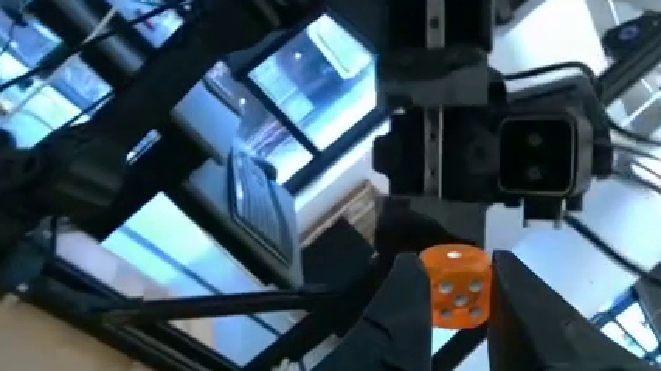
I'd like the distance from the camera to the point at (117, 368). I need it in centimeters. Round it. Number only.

61

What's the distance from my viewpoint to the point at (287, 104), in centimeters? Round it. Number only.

348

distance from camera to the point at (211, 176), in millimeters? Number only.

1147

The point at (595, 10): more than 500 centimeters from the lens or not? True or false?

false

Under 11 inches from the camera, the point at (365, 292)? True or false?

false

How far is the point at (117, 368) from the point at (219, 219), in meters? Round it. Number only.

0.45

